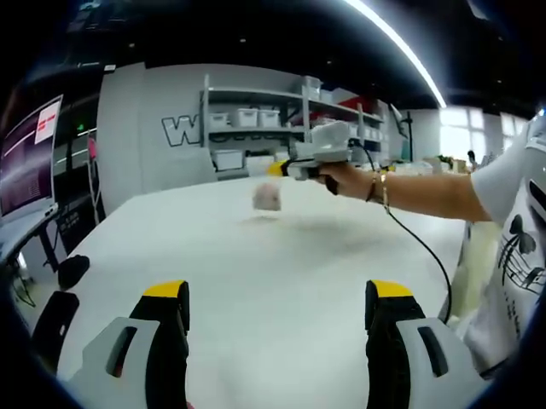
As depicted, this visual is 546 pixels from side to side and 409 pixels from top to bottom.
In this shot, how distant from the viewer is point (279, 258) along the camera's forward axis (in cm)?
27.8

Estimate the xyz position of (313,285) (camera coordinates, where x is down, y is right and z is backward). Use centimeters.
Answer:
(10.3, 4.8, -21.1)

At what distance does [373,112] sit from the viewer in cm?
391.9

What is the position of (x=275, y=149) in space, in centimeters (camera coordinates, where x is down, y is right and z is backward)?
(-96.9, -2.0, -311.7)

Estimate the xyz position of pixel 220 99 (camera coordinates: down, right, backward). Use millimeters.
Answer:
(-1530, -812, -2234)

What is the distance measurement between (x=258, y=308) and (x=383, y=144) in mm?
5040

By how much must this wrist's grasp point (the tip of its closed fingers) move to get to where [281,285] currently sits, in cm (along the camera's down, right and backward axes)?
(5.4, 0.9, -9.0)

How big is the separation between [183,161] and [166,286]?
4.656 feet

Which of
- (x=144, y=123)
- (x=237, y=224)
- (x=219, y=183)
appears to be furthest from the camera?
(x=144, y=123)

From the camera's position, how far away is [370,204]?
0.517 metres

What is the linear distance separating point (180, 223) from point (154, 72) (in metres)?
2.996

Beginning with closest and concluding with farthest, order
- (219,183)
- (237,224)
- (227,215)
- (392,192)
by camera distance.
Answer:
(392,192) < (237,224) < (227,215) < (219,183)

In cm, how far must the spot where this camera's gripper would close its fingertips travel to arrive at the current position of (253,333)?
8.0

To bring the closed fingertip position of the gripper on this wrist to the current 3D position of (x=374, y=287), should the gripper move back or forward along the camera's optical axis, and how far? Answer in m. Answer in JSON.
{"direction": "back", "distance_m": 0.038}

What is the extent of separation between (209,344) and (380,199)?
33.0cm

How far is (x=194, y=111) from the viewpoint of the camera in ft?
7.715

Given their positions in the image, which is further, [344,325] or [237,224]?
[237,224]

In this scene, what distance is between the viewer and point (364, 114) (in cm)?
325.7

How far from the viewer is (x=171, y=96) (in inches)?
81.96

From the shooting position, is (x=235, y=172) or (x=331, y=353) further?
(x=235, y=172)

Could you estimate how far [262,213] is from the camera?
49.0 centimetres

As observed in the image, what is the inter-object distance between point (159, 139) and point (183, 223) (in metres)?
2.488

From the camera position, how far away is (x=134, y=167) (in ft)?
6.235

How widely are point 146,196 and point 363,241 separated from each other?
3.553 feet

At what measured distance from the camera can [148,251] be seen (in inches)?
11.30

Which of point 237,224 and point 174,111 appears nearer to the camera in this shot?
point 237,224

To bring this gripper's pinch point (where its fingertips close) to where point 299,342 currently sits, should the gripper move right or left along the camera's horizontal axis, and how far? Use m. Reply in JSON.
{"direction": "right", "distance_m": 0.024}
